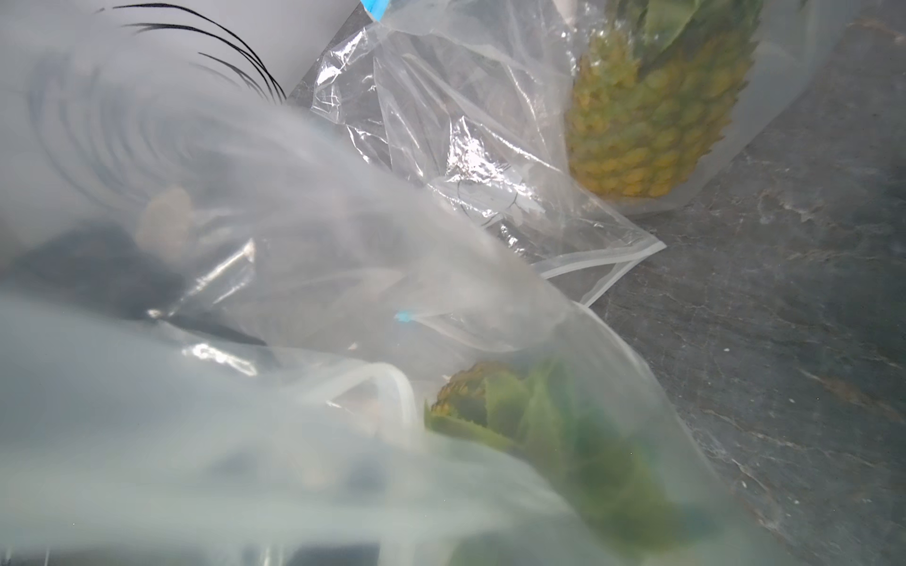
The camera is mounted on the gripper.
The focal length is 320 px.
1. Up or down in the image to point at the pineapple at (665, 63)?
Shift up.
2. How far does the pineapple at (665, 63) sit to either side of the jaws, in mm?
About 117 mm to the right.
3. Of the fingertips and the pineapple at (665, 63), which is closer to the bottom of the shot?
The fingertips are closer to the bottom edge than the pineapple at (665, 63).
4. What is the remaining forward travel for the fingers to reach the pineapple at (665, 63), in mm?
138 mm or so.
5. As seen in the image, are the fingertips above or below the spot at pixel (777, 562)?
The fingertips appear above the spot at pixel (777, 562) in the image.
